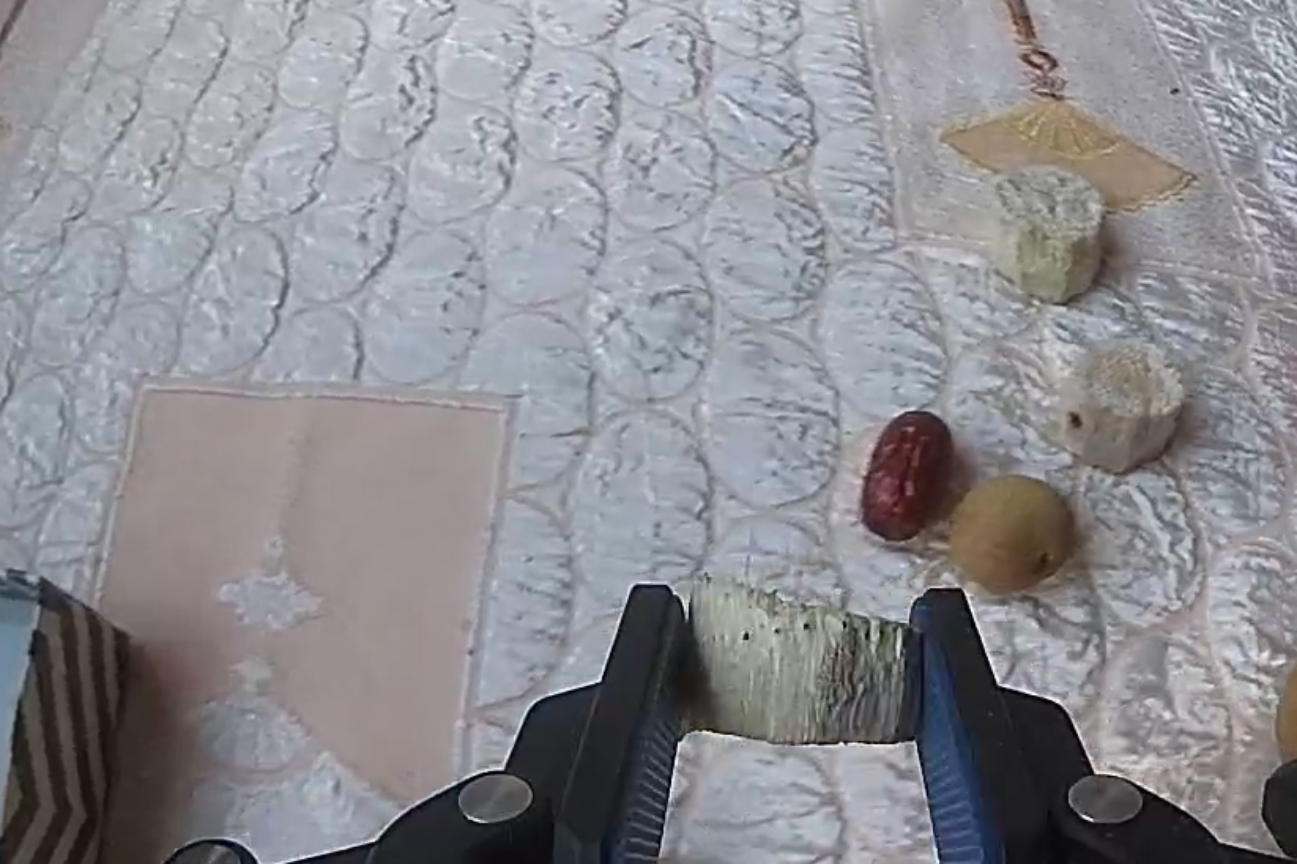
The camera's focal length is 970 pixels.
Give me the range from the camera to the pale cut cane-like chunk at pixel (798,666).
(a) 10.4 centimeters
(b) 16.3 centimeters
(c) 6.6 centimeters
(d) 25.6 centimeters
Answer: a
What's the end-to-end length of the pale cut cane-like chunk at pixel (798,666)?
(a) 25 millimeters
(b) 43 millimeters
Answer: a
